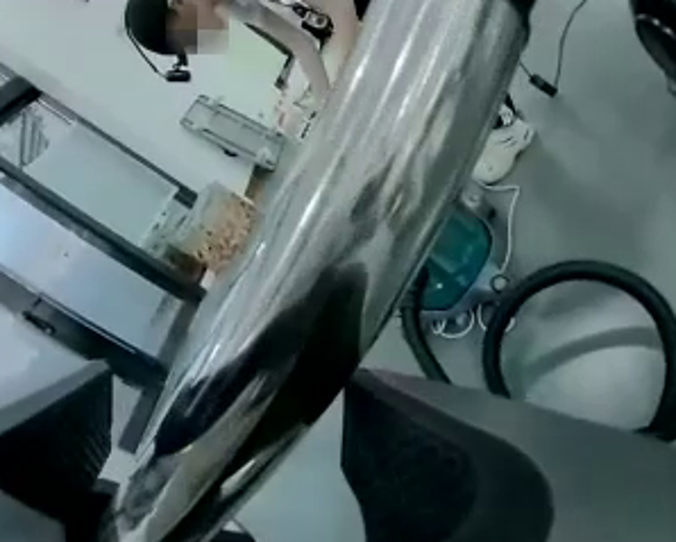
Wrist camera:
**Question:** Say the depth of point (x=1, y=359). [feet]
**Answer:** Roughly 5.2 feet

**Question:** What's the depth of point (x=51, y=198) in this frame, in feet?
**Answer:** Roughly 6.8 feet

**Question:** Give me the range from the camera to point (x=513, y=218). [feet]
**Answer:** Roughly 3.4 feet

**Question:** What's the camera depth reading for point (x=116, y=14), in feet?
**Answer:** Roughly 8.5 feet

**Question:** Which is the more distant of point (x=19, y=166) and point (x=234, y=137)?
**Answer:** Point (x=234, y=137)

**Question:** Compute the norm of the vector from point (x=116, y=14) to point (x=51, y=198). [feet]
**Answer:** Roughly 7.8 feet

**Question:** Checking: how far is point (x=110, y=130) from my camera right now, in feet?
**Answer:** Roughly 8.5 feet

